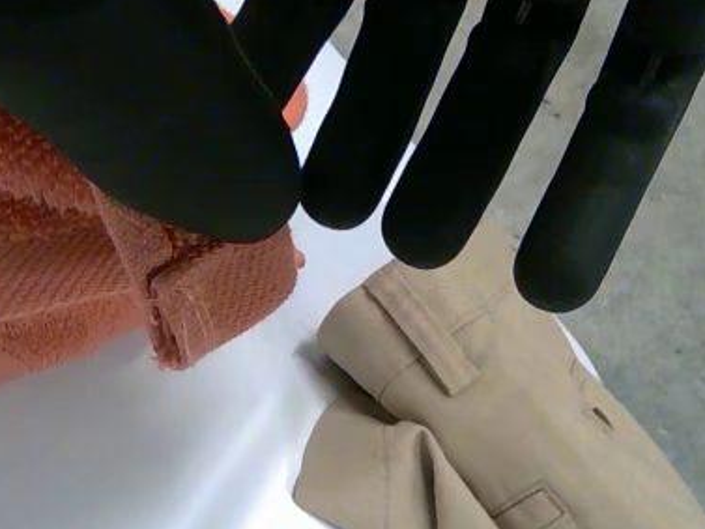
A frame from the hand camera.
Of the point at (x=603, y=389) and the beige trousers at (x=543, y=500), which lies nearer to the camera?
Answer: the beige trousers at (x=543, y=500)
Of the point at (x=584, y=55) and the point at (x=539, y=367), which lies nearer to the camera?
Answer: the point at (x=539, y=367)
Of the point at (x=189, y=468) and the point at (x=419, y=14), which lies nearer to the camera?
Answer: the point at (x=419, y=14)
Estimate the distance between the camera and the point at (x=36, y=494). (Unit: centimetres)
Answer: 18.5cm
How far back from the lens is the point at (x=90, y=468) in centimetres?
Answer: 20.2cm
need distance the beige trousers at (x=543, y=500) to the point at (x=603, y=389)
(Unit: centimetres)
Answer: 20.3cm
